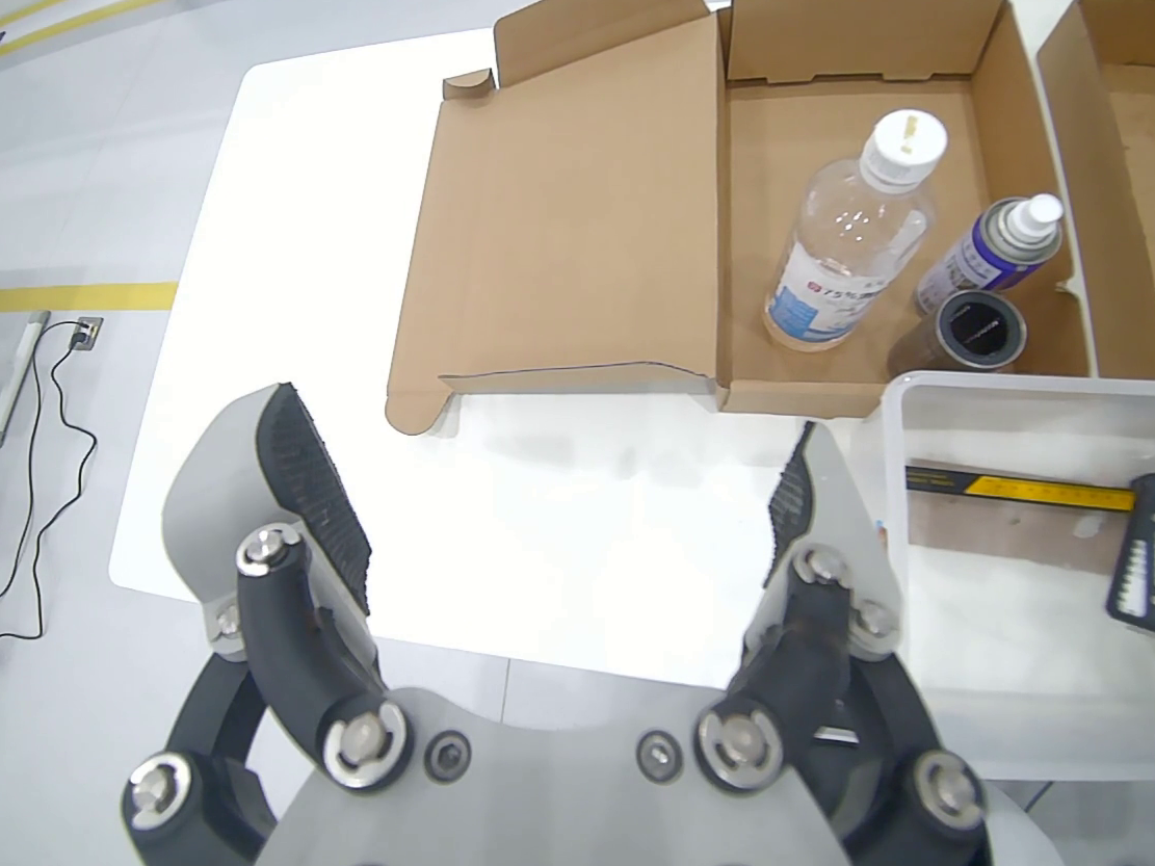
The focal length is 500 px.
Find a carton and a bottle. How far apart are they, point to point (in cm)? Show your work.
Carton: pixel (585, 195), depth: about 39.5 cm
Bottle: pixel (855, 239), depth: about 24.3 cm
Difference across the image: about 15.5 cm
Depth difference = 39.5 - 24.3 = 15.2 cm
Straight-line distance = sqrt(difference across the image^2 + depth difference^2) = sqrt(15.5^2 + 15.2^2) = 21.7 cm
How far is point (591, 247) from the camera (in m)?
0.380
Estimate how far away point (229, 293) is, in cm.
49.6
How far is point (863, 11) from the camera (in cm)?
36.5
